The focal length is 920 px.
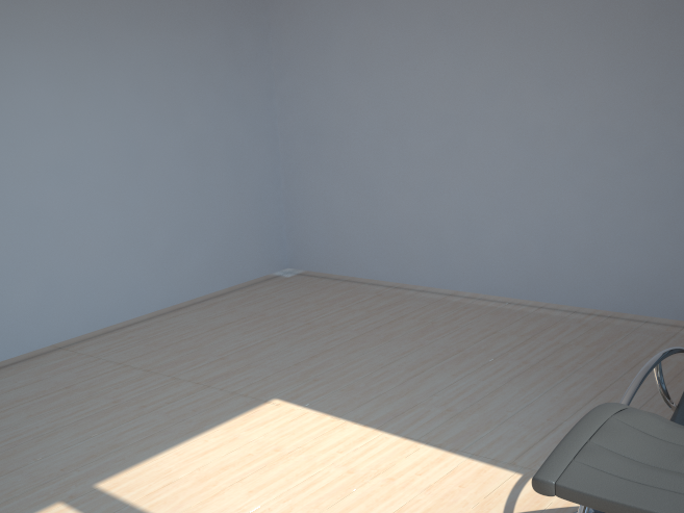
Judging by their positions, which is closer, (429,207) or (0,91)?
(0,91)

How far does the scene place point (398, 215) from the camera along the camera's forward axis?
7.10 metres

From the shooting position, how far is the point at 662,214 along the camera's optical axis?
5.81 meters

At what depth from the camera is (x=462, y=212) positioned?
673 cm

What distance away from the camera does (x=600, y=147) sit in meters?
5.97

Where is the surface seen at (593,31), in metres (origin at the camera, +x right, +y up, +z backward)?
(1.60, 1.42, -5.84)

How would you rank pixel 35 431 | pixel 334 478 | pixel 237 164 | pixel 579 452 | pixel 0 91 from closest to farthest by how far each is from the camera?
1. pixel 579 452
2. pixel 334 478
3. pixel 35 431
4. pixel 0 91
5. pixel 237 164

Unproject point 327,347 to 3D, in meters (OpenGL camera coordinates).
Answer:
(-0.09, -0.58, -5.90)

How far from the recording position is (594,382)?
503cm

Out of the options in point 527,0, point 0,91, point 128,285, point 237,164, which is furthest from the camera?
point 237,164

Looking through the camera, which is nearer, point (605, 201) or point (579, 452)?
point (579, 452)

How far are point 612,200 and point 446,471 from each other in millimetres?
2661

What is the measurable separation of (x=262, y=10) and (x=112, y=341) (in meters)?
2.94

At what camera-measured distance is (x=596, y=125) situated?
5958 mm

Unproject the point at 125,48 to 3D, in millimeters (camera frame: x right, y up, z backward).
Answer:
(-1499, 1441, -6401)

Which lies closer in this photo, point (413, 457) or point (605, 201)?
point (413, 457)

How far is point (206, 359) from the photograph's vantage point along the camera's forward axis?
5800 millimetres

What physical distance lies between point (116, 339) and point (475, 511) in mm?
3363

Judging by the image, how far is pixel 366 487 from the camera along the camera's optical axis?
398 cm

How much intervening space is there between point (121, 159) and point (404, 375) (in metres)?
2.60

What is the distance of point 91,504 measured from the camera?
3.99 meters

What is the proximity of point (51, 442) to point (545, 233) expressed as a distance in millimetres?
3498

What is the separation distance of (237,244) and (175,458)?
3227 millimetres
